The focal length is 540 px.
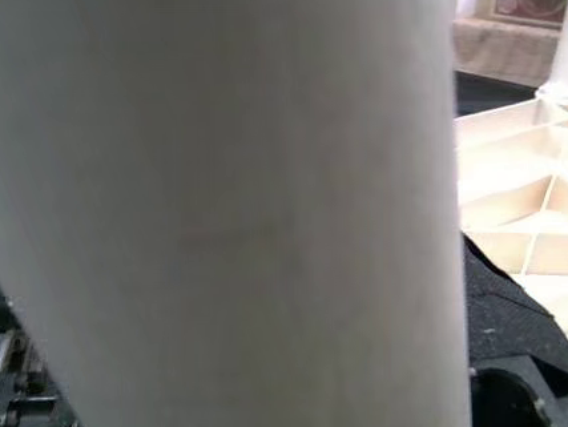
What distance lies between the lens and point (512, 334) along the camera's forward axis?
0.224ft

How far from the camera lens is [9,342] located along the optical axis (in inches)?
7.05

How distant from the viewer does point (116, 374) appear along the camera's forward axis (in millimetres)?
55

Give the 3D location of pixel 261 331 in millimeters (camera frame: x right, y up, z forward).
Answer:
(-2, -11, 52)

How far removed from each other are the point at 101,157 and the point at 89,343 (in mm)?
21

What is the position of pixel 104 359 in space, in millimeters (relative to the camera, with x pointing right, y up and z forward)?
(-18, -15, 54)

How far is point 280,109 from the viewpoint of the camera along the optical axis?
0.044 meters

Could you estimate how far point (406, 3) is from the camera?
0.153 ft

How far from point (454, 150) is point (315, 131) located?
0.067 ft

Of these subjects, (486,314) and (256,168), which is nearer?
(256,168)

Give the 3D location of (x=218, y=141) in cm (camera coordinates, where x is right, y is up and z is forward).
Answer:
(-0.5, 0.6, 4.3)

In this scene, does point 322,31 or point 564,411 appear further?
point 564,411

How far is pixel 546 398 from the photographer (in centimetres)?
6.5

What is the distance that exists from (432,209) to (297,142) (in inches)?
0.72

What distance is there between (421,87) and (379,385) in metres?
0.031

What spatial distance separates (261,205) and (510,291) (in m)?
0.044

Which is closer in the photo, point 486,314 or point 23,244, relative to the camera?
point 23,244

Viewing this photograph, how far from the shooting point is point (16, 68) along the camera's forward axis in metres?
0.040

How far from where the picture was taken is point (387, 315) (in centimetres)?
5.6

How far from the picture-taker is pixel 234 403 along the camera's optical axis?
0.056 metres
